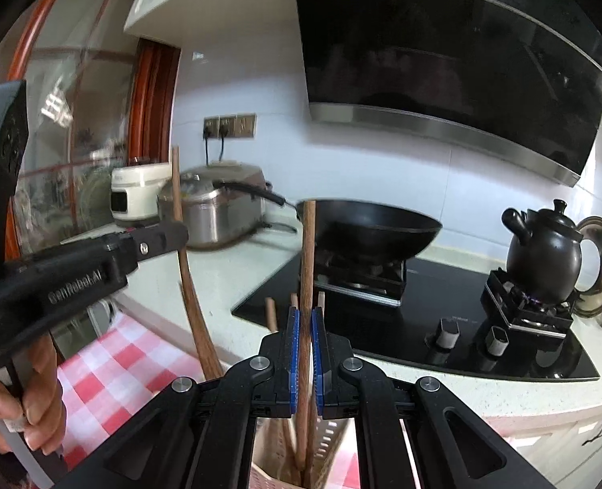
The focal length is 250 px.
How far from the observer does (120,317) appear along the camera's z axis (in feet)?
1.495

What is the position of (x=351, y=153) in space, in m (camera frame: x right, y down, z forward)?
(0.160, -0.292, 0.748)

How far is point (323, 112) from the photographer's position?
2.152ft

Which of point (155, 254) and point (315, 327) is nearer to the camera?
point (315, 327)

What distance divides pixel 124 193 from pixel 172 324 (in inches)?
23.74

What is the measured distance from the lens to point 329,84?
1.863ft

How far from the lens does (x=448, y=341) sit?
30.4cm

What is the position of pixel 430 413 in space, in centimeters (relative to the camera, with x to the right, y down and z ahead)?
(3.8, 4.8, 5.2)

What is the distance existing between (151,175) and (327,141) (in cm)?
62.0

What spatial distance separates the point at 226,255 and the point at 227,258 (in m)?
0.021

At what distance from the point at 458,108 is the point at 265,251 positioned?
0.649 meters

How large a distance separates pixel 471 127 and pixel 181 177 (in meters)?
0.784

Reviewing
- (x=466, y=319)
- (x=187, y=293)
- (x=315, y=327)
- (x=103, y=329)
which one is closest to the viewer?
(x=315, y=327)

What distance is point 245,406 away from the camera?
58 millimetres

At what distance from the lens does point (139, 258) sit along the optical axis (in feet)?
0.364

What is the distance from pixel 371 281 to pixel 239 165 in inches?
20.45

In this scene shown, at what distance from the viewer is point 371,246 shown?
0.410 metres

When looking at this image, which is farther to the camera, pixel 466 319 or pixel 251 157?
pixel 251 157

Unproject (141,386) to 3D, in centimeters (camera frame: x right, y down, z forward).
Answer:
(-27.0, 23.5, 30.0)

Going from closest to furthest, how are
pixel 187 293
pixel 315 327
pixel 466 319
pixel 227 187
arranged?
pixel 315 327 < pixel 187 293 < pixel 466 319 < pixel 227 187

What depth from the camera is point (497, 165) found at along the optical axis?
0.574 m

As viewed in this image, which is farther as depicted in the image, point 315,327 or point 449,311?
point 449,311

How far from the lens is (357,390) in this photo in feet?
0.227
